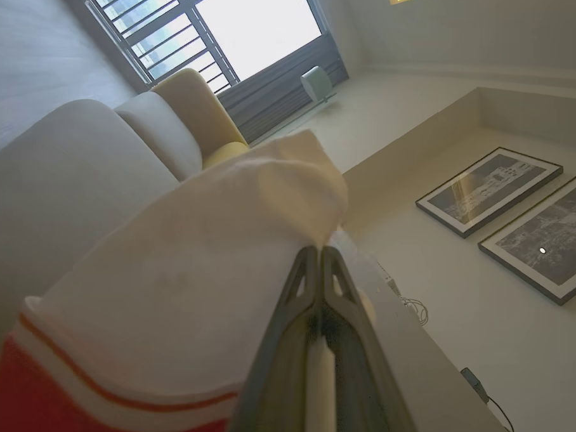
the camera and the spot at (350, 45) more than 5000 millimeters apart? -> nope
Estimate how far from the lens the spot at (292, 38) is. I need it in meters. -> Looks like 3.060 meters.
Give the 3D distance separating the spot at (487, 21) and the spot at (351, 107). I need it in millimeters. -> Roughly 1099 millimeters.
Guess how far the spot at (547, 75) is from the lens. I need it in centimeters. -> Approximately 150.6 centimeters.
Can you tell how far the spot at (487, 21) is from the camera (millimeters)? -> 1688 millimeters.
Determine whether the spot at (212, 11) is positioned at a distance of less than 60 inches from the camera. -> nope
